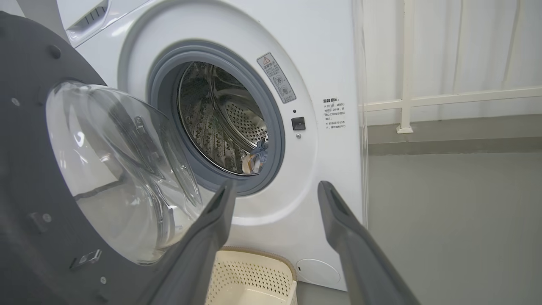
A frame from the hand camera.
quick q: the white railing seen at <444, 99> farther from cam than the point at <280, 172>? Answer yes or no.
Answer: Yes.
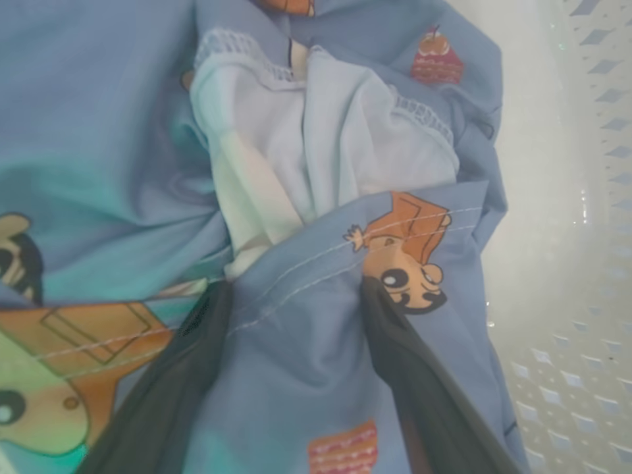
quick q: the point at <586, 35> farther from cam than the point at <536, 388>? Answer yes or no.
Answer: No.
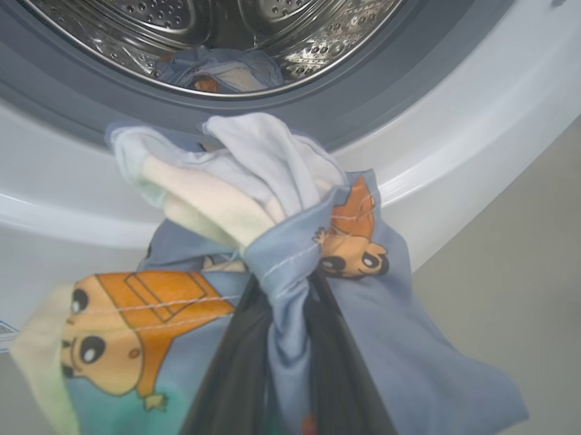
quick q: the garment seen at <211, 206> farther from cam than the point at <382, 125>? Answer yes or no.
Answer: No.
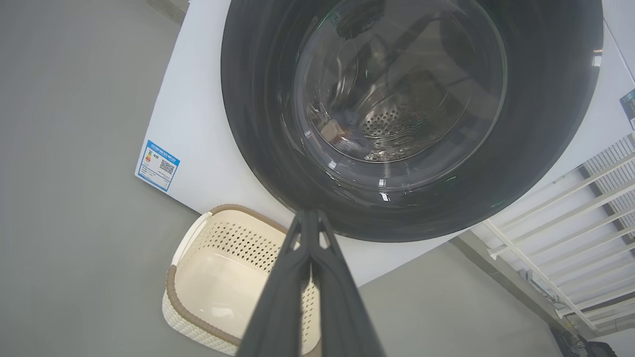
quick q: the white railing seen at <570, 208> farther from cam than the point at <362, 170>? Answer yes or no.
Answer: Yes.
